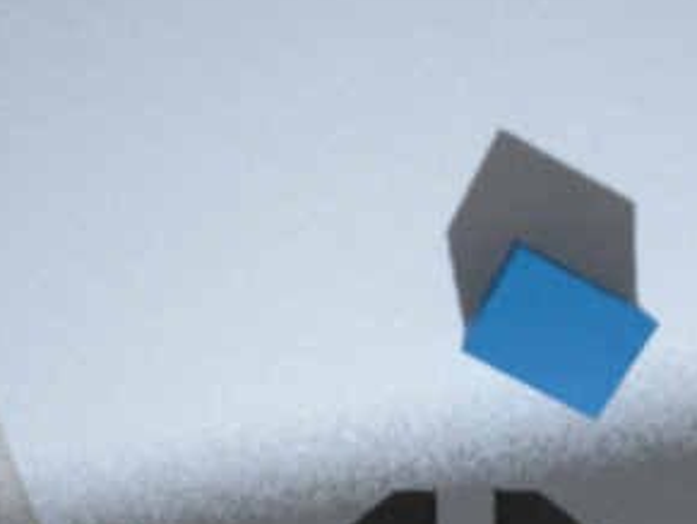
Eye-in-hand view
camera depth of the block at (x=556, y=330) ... 19.4 centimetres
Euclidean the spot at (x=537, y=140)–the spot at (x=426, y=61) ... 4.9 centimetres
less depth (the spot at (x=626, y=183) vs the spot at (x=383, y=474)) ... the spot at (x=626, y=183)
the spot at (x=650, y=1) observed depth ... 19.9 centimetres
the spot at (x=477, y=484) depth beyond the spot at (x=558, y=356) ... 4.6 centimetres
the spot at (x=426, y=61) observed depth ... 22.0 centimetres
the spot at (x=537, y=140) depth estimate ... 21.5 centimetres
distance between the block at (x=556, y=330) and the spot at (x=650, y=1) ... 11.8 centimetres
